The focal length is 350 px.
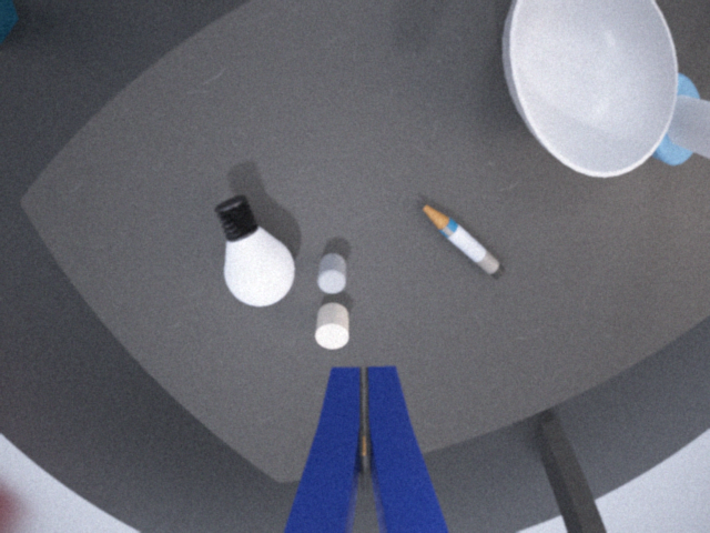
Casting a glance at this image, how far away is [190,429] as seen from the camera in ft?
4.977

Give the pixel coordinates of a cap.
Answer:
[332, 325]

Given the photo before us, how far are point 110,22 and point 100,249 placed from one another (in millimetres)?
884

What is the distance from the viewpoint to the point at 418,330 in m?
0.328

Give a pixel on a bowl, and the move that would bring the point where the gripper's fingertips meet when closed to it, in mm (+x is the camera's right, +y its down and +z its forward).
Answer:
(591, 79), offset (188, -188, 102)

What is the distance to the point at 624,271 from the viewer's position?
0.991ft

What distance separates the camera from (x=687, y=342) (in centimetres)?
137.5

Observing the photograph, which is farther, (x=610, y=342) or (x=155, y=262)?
(x=610, y=342)

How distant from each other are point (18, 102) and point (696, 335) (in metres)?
3.483

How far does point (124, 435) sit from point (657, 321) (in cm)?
242.6

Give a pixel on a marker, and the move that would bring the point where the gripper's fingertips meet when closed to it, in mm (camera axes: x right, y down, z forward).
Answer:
(465, 242), offset (85, -56, 165)

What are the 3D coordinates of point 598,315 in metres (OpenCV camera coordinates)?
(0.284, 0.058, 0.332)

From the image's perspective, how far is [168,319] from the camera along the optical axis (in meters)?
0.317

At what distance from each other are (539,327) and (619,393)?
1.942 meters

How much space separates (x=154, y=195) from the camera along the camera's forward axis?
0.252 metres

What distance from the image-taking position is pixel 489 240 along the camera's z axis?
0.281m

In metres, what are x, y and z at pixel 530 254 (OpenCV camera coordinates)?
(0.161, -0.011, 0.289)

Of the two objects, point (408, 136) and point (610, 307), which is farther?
point (610, 307)

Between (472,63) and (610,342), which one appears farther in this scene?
(610,342)

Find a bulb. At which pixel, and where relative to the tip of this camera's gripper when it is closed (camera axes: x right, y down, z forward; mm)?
[253, 255], offset (-73, -45, 132)

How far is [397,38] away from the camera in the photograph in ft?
0.658

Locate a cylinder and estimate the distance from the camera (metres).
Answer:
(332, 273), 0.259 metres
